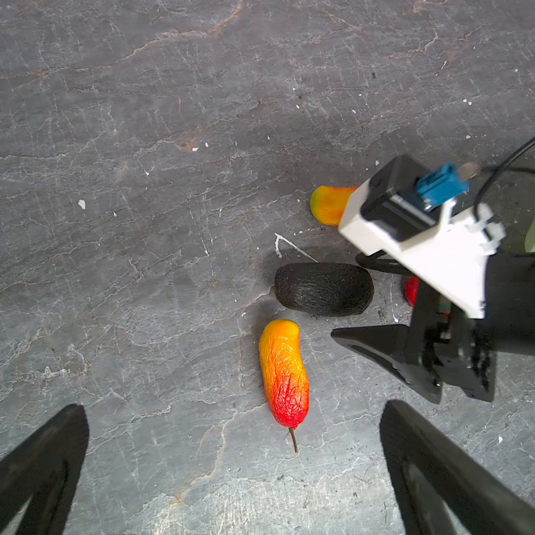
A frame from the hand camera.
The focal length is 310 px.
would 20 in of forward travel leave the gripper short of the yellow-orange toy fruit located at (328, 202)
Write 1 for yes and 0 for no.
0

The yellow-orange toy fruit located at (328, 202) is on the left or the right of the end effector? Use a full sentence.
Compared with the jaws, the yellow-orange toy fruit located at (328, 202) is off to the right.

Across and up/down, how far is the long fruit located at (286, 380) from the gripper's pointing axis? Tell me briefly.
Shift 4.2 cm right and 11.1 cm down.

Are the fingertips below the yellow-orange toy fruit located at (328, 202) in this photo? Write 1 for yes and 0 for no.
1.

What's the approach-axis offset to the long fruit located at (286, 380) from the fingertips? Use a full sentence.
In the gripper's forward direction, the gap from the tips to the long fruit located at (286, 380) measures 11.7 cm.

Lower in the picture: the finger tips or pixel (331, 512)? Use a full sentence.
In the picture, pixel (331, 512) appears lower than the finger tips.

